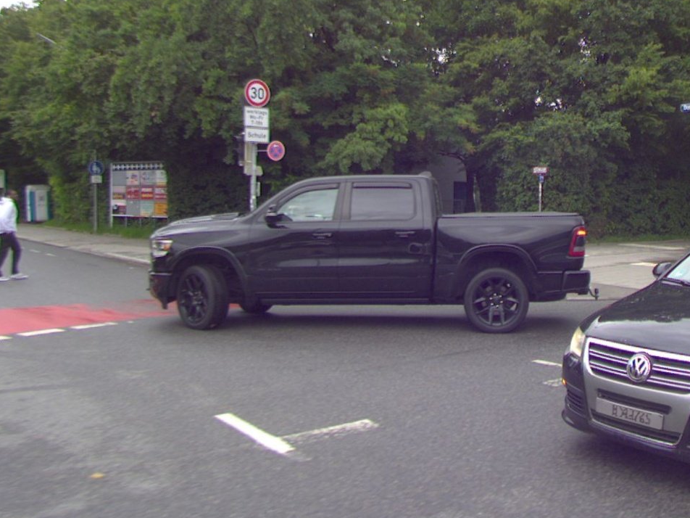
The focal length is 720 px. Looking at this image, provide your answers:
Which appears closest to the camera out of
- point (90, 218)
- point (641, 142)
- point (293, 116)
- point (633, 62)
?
point (633, 62)

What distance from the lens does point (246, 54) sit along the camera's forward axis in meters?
24.1

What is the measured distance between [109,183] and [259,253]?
25.6 m

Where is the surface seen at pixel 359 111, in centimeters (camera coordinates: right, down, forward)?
(51, -475, 2402)

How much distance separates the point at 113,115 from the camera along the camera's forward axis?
25011 mm

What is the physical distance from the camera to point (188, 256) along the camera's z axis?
383 inches

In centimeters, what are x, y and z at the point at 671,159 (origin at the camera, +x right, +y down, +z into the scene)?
(1335, -388, 2775)

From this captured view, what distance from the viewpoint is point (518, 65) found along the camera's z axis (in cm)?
2526

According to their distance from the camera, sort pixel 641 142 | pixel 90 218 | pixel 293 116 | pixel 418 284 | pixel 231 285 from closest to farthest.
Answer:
pixel 418 284 < pixel 231 285 < pixel 641 142 < pixel 293 116 < pixel 90 218

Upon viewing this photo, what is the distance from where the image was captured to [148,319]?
1013cm

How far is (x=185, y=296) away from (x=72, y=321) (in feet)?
5.17

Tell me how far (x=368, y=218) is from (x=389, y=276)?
0.73 metres

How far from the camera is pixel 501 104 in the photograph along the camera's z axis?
25477 millimetres

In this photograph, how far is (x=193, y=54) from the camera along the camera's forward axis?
78.3 feet

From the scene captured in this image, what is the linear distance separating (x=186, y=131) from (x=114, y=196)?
9.86 metres

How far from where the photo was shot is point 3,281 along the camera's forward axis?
15.2 metres

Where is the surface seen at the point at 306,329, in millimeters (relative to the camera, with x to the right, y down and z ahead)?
(-444, 828, 9201)

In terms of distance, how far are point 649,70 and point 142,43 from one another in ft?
53.5

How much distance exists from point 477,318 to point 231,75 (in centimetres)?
1790

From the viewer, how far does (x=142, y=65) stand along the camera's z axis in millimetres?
23676

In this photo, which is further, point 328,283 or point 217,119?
point 217,119

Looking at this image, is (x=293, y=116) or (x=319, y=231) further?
(x=293, y=116)

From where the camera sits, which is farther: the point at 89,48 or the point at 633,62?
the point at 89,48
